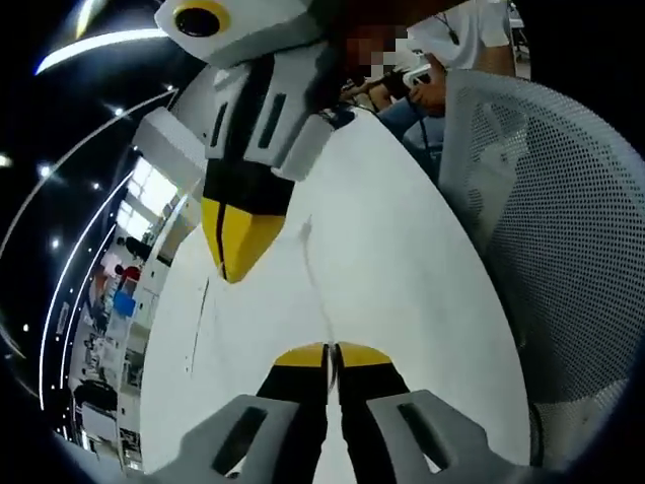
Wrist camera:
(1) I wonder if the spot at [298, 360] is further away from the camera than the white table at [404, 303].
Solution: No.
(2) Could you figure out which of the spot at [222, 299] and the spot at [456, 348] is farther away?
Solution: spot at [222, 299]
(3) How far is it from the white table at [404, 303] over to the spot at [277, 163]? [millimeters]
Solution: 199
(4) Looking at this photo, what's the depth of the spot at [292, 142]? [millimeters]
Solution: 82
(5) Can you tell how far the spot at [277, 163] is from the camera? [millimeters]
Solution: 85
(6) does the camera sit more than 600 mm from the spot at [359, 292]
Solution: No.
